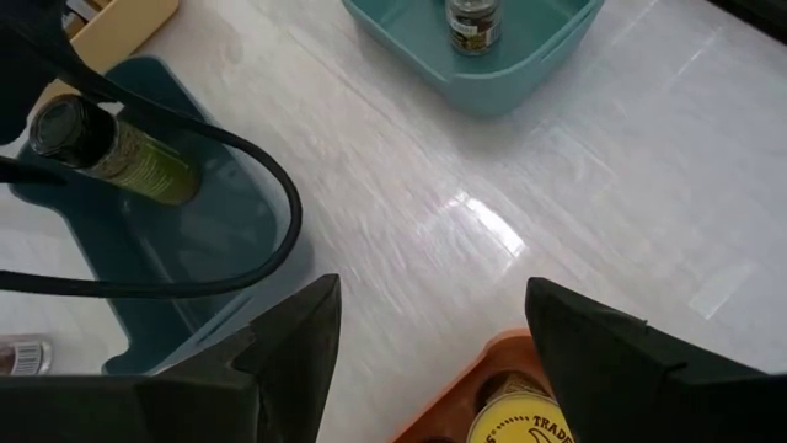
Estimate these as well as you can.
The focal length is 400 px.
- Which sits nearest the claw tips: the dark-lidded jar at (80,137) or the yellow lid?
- the yellow lid
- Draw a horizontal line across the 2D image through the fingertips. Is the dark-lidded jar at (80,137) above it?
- yes
